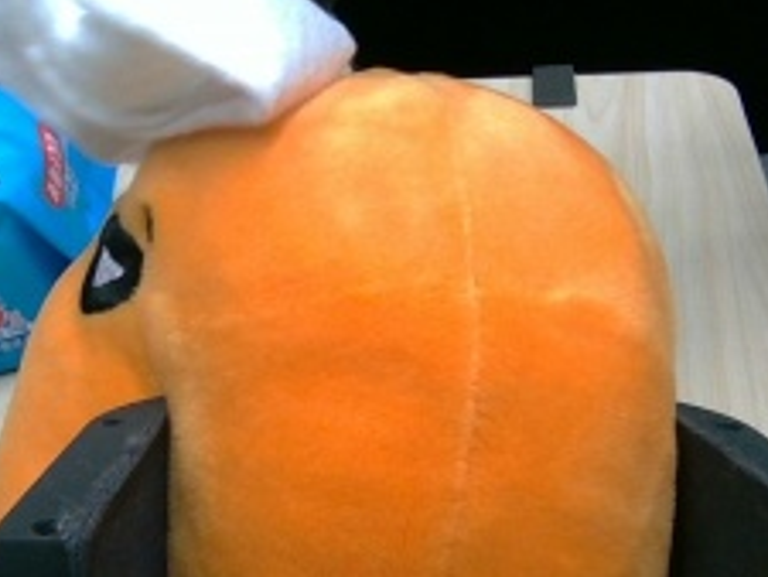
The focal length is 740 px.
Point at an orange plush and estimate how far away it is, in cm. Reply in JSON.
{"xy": [390, 322], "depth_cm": 7.3}
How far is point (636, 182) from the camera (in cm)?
30.2
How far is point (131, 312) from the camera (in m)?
0.090
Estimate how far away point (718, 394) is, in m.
0.213
